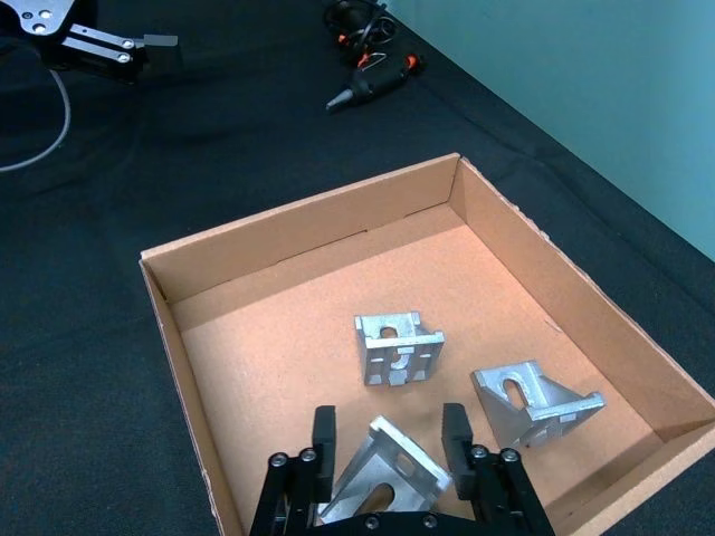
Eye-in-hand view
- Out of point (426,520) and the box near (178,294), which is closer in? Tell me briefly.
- Closer: point (426,520)
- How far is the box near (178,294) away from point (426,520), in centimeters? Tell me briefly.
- It comes to 19.1 centimeters.
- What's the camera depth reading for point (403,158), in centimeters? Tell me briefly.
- 34.7 centimeters from the camera.
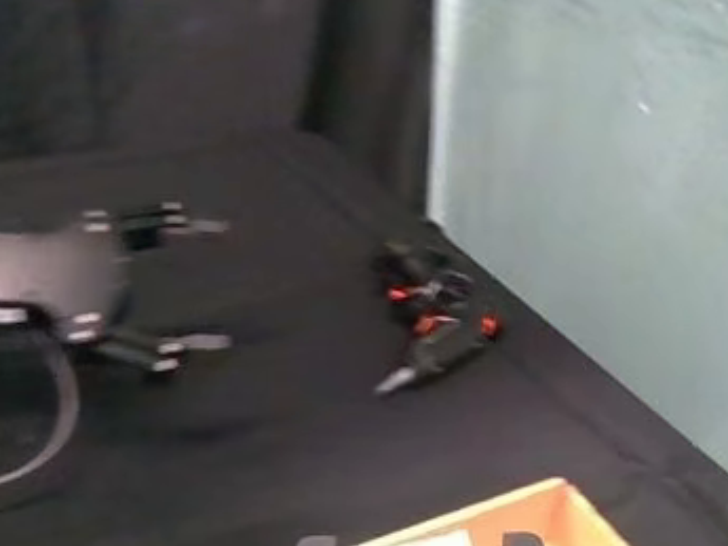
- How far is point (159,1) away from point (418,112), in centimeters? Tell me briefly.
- It comes to 38.0 centimeters.
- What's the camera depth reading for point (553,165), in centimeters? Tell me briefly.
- 100.6 centimeters from the camera.
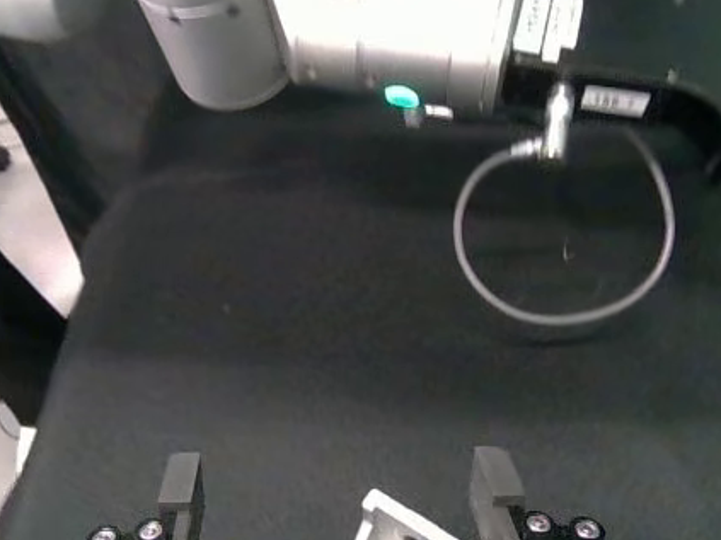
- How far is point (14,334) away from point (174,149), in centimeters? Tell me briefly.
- It comes to 59.8 centimeters.
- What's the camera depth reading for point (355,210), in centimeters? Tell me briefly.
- 35.4 centimeters from the camera.
